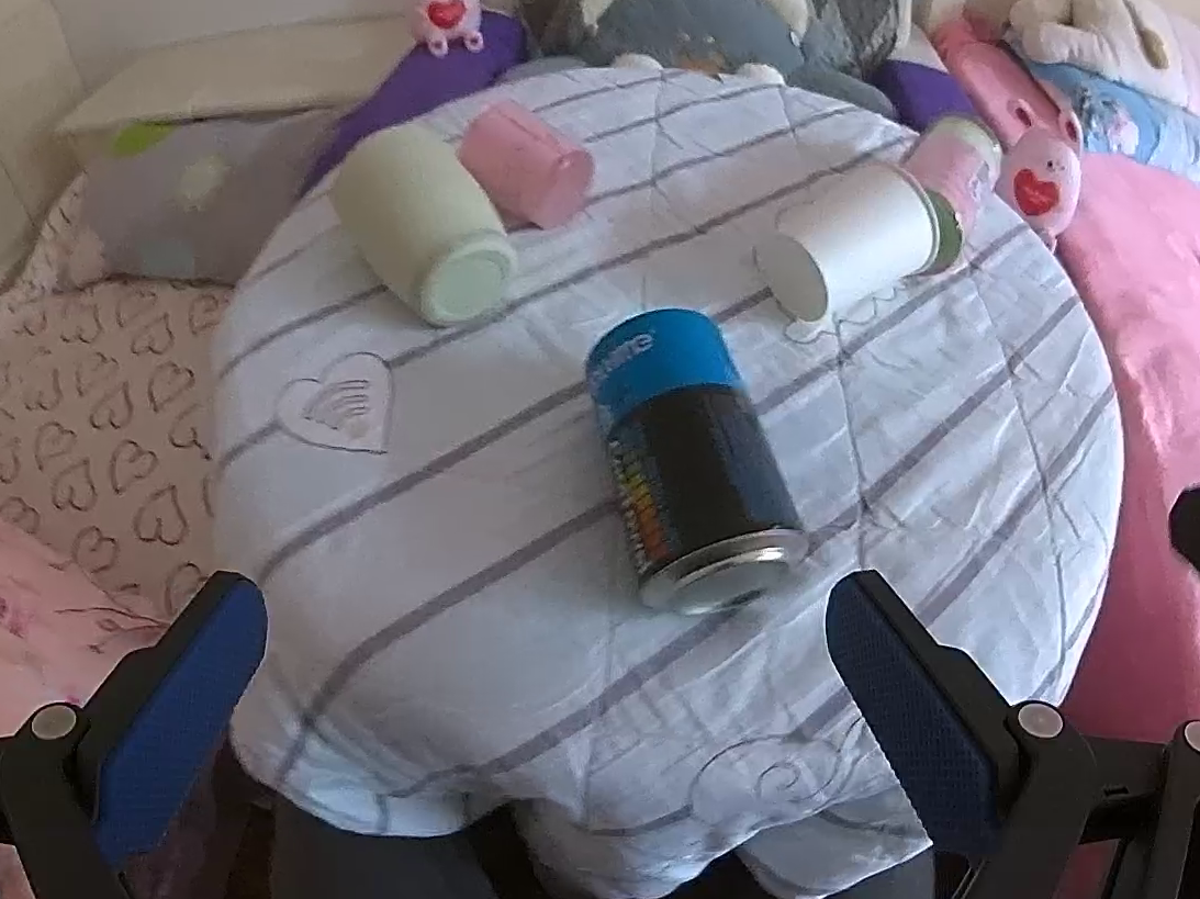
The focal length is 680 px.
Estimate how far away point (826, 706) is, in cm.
22.1
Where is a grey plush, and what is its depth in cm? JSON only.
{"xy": [701, 23], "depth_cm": 88.6}
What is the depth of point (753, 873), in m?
0.325
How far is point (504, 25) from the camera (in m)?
1.004
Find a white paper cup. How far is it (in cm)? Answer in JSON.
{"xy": [860, 239], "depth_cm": 31.9}
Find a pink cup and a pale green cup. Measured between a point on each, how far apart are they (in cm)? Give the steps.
Pink cup: pixel (527, 163), depth ≈ 37.8 cm
Pale green cup: pixel (426, 232), depth ≈ 32.5 cm
Difference in the image plane ≈ 7.2 cm
Depth difference = 37.8 - 32.5 = 5.3 cm
Total distance = √(difference in the image plane² + depth difference²) = √(7.2² + 5.3²) = 8.9 cm
